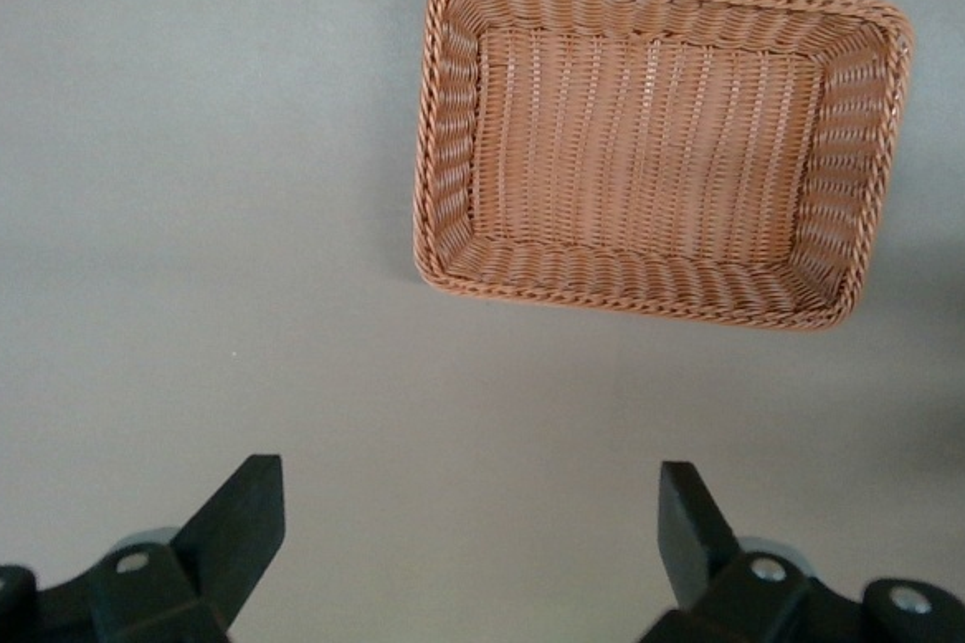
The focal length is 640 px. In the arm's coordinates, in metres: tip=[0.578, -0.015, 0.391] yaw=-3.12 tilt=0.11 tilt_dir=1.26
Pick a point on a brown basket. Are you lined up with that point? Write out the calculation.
Brown basket: pixel (648, 142)
Spot straight below the gripper: (515, 240)
Error right in the picture: about 0.111 m
Error up in the picture: about 0.080 m
Picture right, in the arm's axes = (cos(yaw), sin(yaw)) = (cos(-3.12), sin(-3.12)) = (-1.000, -0.022)
Picture up, in the arm's axes = (-sin(yaw), cos(yaw)) = (0.022, -1.000)
Move = error right * picture right + error up * picture up = 0.111 * (-1.000, -0.022) + 0.080 * (0.022, -1.000) = (-0.109, -0.082) m
Goal = tip + move = (0.578, -0.015) + (-0.109, -0.082) = (0.469, -0.097) m
Length of the move = sqrt((-0.109)^2 + (-0.082)^2) = 0.136 m
Lined up (within 0.02 m)? 0.136 >= 0.02, so no
